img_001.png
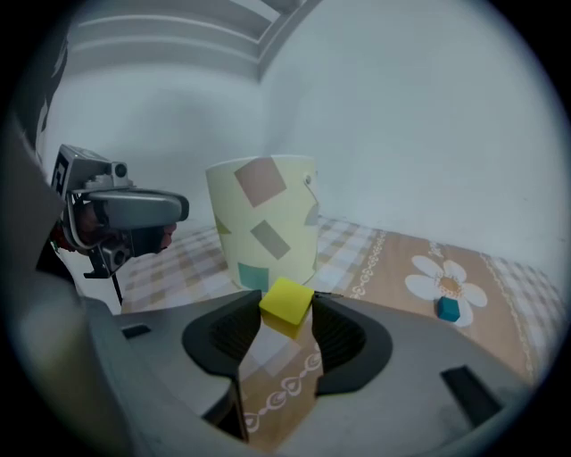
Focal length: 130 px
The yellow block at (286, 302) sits 10 centimetres from the camera.
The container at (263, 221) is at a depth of 15 centimetres.
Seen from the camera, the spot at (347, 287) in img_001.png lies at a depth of 19 centimetres.
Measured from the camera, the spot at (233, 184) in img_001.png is 14 centimetres away.
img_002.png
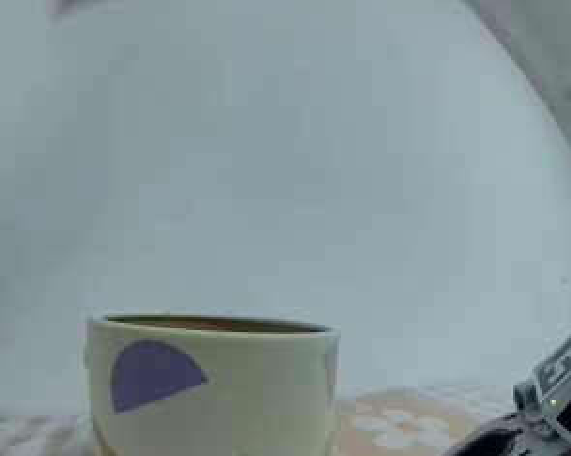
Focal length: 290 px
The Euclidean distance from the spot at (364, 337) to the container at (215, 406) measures 56 centimetres.
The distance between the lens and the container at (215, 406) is 12 centimetres.
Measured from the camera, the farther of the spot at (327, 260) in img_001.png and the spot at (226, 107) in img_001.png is the spot at (226, 107) in img_001.png.
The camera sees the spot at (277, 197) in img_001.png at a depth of 15 centimetres.
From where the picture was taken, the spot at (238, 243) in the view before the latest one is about 17 centimetres away.
